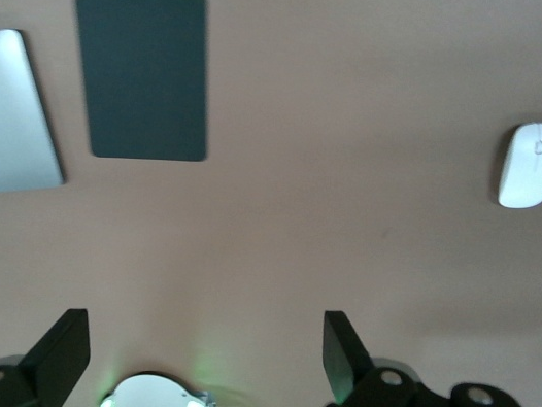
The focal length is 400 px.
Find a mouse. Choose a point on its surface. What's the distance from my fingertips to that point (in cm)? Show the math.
Where the fingertips would meet: pixel (205, 331), depth ≈ 16.4 cm
Mouse: pixel (529, 165), depth ≈ 48.8 cm
Ahead = object depth − fingertip depth = 48.8 − 16.4 = 32.4 cm
Right of the fingertips ≈ 37.8 cm
Down from the fingertips ≈ -8.1 cm
Total distance = √(ahead² + right² + down²) = √(32.4² + 37.8² + (-8.1)²) = 50.4 cm
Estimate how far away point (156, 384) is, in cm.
68.1
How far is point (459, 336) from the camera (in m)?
0.62
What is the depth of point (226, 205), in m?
0.57
